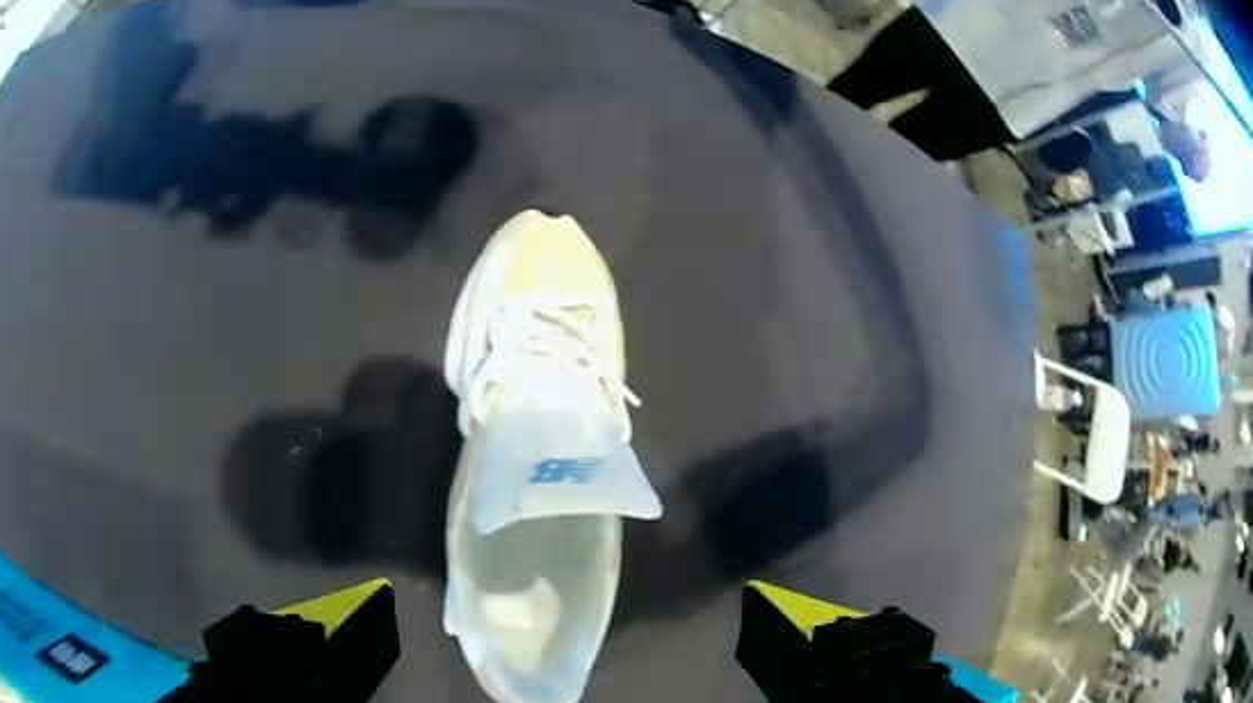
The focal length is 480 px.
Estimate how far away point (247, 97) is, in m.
0.268
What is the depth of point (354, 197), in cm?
29.2
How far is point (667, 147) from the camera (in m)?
0.348
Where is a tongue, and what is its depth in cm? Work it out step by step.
Position in the image: (548, 462)
Opposite edges: (476, 472), (635, 458)
Size in the image = sqrt((635 - 476)**2 + (472 - 458)**2) = 160 px
True size ~ 6.2 cm
Distance = focal length * true size / size in the image = 480 * 6.2 / 160 = 18.6 cm
